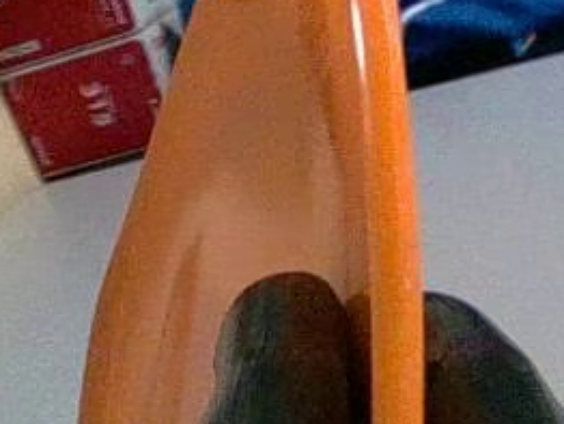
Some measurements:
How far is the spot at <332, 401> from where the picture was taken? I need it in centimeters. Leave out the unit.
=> 7.0
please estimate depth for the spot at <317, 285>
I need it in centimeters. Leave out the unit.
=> 8.7
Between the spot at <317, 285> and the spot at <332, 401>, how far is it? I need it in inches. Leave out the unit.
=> 0.8
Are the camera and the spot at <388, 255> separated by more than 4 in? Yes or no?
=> no
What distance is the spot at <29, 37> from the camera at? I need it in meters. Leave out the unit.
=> 0.818
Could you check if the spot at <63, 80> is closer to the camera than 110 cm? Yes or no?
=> yes
